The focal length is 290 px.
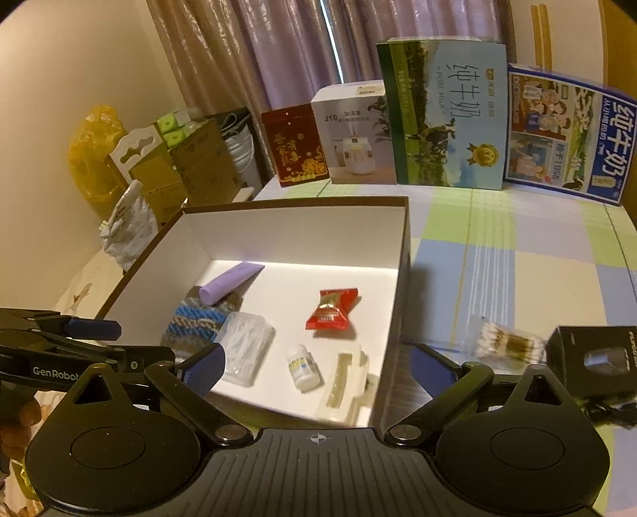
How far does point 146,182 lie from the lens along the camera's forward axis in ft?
3.321

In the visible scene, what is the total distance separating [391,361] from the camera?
8.80 inches

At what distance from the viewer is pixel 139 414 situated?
5.6 cm

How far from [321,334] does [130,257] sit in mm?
964

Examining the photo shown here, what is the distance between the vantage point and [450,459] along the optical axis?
0.046 m

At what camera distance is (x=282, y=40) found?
110.5 cm

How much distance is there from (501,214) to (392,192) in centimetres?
20.1

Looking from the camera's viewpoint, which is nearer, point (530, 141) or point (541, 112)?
point (541, 112)

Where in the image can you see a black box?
(596,358)

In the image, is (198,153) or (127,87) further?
(127,87)

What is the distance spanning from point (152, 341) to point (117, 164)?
112.6 centimetres

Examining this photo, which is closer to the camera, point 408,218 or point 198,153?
point 408,218

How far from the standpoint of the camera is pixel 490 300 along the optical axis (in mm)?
322

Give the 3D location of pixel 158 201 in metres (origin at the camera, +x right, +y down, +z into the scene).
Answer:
(-0.645, -0.300, 1.061)

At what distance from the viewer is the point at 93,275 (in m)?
1.193

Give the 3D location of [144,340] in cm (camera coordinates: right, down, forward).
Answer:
(-24.5, 9.2, 36.6)

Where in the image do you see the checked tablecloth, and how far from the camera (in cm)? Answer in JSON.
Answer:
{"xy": [517, 246], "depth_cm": 36.3}

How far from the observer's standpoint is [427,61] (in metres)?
0.333

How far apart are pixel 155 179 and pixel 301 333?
39.22 inches
